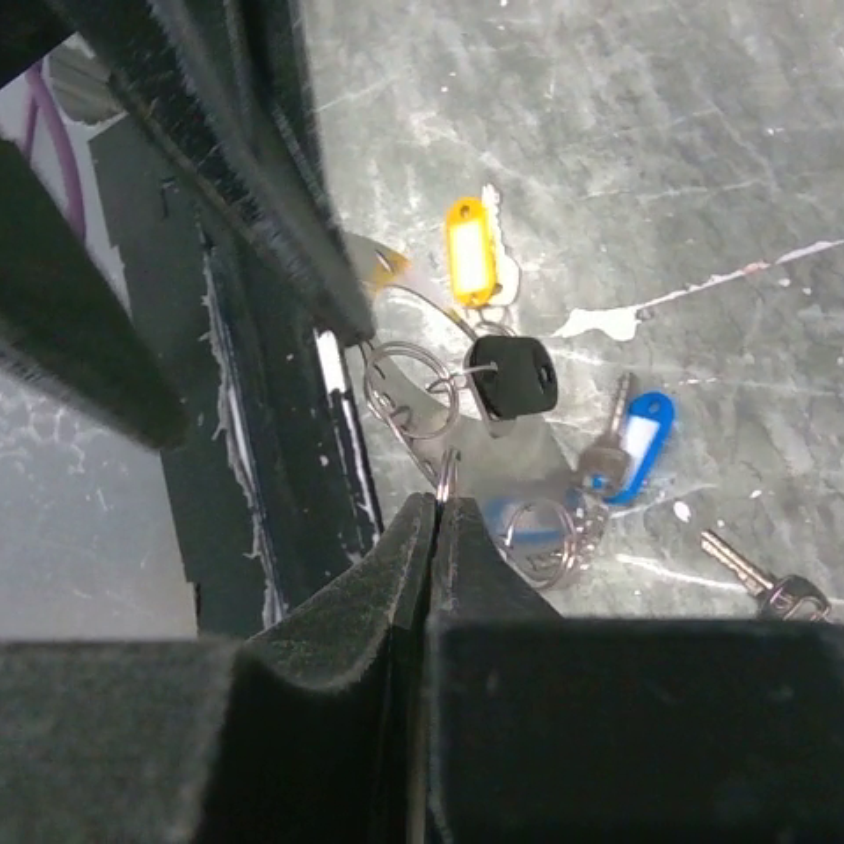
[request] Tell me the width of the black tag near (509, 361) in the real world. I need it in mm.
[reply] About 35 mm.
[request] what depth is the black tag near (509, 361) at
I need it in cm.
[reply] About 33.2 cm.
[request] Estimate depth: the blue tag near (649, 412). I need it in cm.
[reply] About 30.8 cm.
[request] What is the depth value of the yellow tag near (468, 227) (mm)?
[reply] About 339 mm.
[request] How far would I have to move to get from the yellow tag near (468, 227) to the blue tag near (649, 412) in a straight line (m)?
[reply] About 0.115 m.
